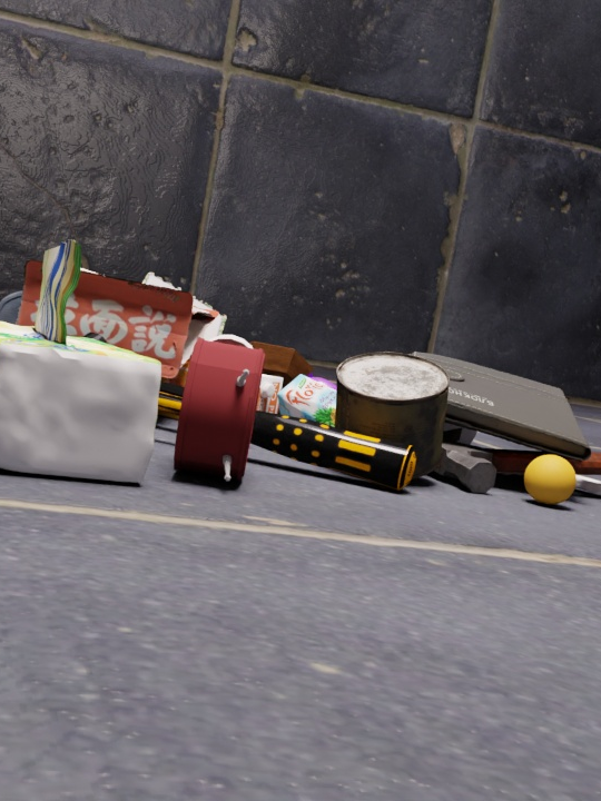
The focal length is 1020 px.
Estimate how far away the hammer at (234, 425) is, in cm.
81.0
